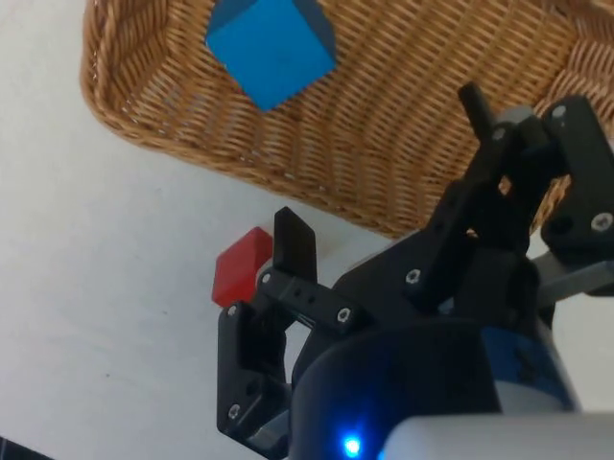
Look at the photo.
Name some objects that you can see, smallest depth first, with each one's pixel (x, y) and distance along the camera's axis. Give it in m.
1. blue cube: [274, 49]; 0.299 m
2. brown wicker basket: [376, 143]; 0.401 m
3. red cube: [237, 268]; 0.444 m

